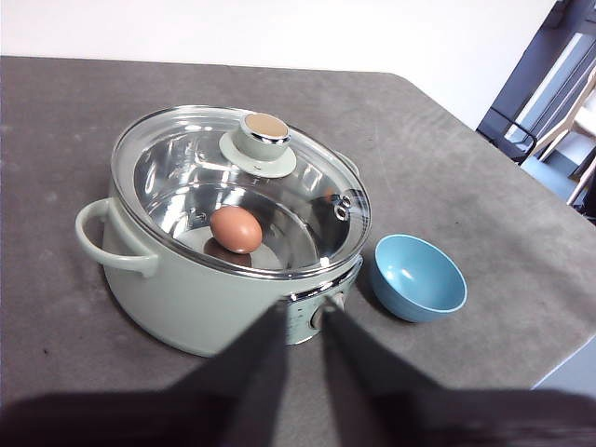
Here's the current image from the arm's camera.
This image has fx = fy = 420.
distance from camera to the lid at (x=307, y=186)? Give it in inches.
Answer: 18.7in
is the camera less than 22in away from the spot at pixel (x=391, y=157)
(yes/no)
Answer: No
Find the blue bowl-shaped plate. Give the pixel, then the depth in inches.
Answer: (x=420, y=278), 21.3in
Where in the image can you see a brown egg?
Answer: (x=236, y=230)
